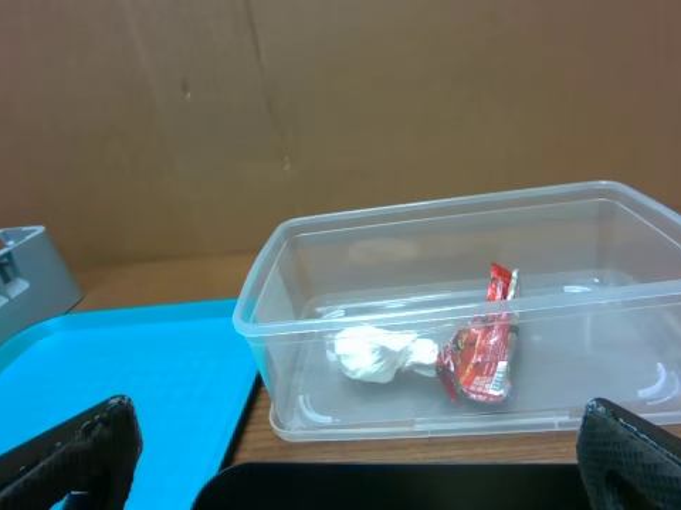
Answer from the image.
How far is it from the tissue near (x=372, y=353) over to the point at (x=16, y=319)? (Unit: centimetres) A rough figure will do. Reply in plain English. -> About 44 cm.
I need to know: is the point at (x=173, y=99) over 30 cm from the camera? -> Yes
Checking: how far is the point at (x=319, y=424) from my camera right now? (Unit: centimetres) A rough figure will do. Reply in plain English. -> Close to 34 cm.
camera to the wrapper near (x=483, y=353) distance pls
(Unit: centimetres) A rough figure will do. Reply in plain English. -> 29 cm or so.
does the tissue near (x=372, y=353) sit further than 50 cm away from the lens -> No
